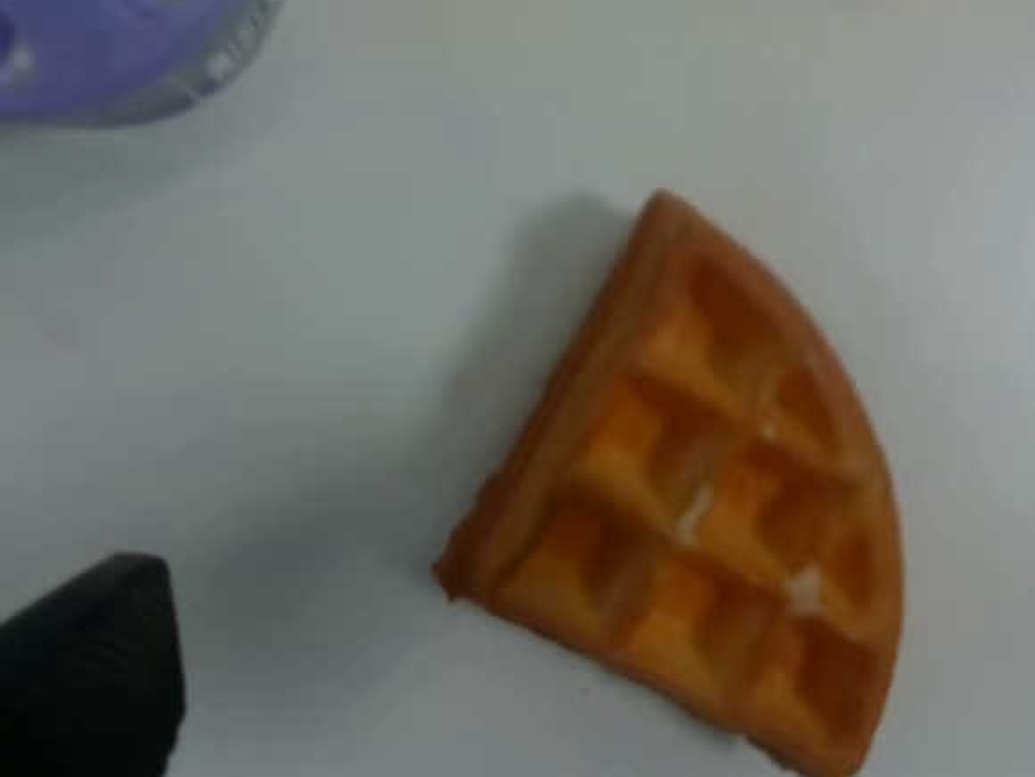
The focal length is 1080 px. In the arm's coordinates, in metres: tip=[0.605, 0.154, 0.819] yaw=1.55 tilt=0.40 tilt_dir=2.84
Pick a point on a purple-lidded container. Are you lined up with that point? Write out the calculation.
Purple-lidded container: pixel (127, 20)
Where the gripper would land: (563, 544)
Error right in the picture ≈ -0.059 m
Error up in the picture ≈ 0.075 m
Picture right, in the arm's axes = (cos(yaw), sin(yaw)) = (cos(1.55), sin(1.55)) = (0.021, 1.000)
Picture up, in the arm's axes = (-sin(yaw), cos(yaw)) = (-1.000, 0.021)
Move = error right × picture right + error up × picture up = -0.059 × (0.021, 1.000) + 0.075 × (-1.000, 0.021) = (-0.076, -0.057) m
Goal = tip + move = (0.605, 0.154) + (-0.076, -0.057) = (0.529, 0.097) m
Distance to move = √((-0.076)² + (-0.057)²) = 0.095 m
Lined up (within 0.02 m)? 0.095 ≥ 0.02, so no
